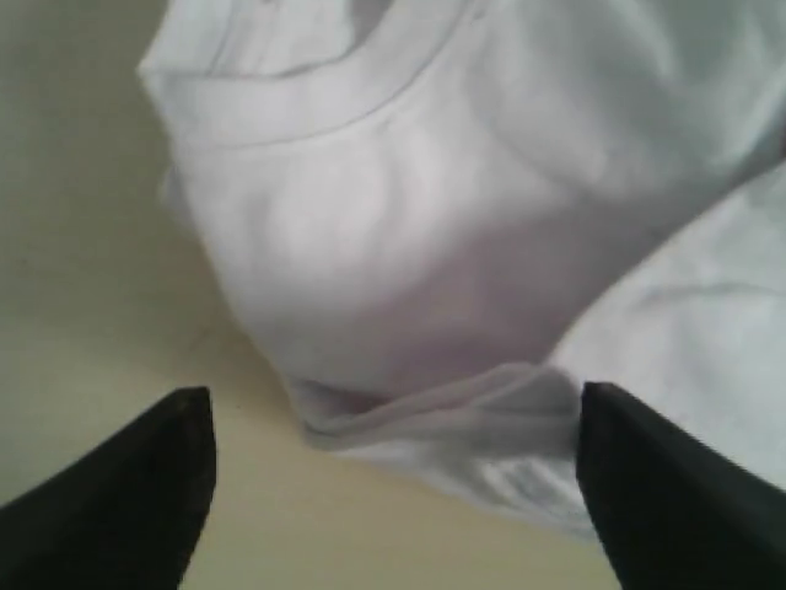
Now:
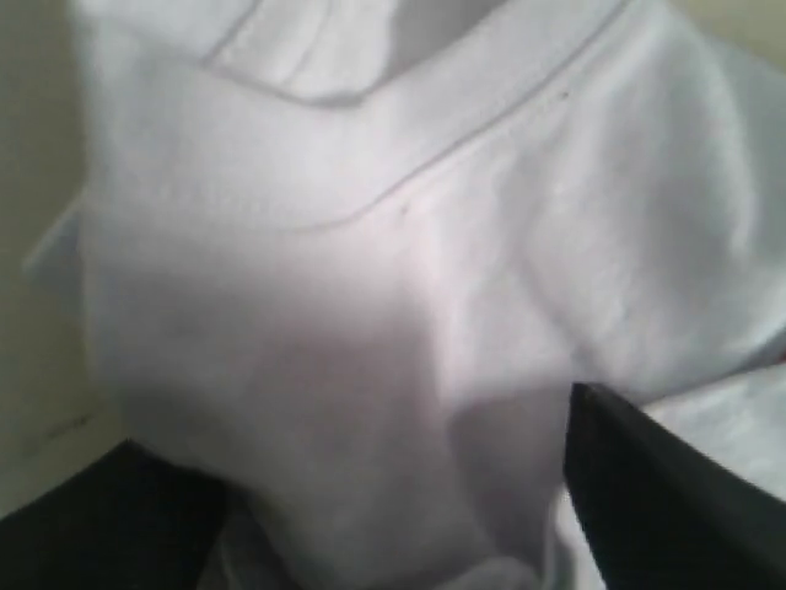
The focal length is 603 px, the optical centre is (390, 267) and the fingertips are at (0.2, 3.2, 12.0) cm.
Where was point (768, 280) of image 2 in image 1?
[713, 98]
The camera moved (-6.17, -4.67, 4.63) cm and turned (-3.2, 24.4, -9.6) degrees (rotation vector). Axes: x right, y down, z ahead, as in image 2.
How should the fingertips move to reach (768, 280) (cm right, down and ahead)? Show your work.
Match in image 1: (713, 98)
Lens distortion: small
With the camera's turn undone = (713, 98) rotated by (3.2, -24.4, 9.6) degrees = (456, 115)
Parallax in x = 456 − 768 = -312 px
Pixels from centre = 456 − 390 = 66 px
Depth = (focal length × move right − pixels from centre × move ahead) ÷ parallax = (603 × (-6.17) − 66 × 4.63) ÷ (-312) = (-3720.51 − 305.58) ÷ (-312) = -4026.09 ÷ (-312) = 12.9 cm
Right of the camera = (x − centre x) × depth ÷ focal length = (768 − 390) × 12.9 ÷ 603 = 8.1 cm
Down from the camera = (y − centre y) × depth ÷ focal length = (280 − 267) × 12.9 ÷ 603 = 0.3 cm
From the fingertips = (right, down, depth) − fingertips = (8.1, 0.3, 12.9) − (0.2, 3.2, 12.0) = (7.9, -2.9, 0.9) cm
Would closing now pinch that exact spot? no
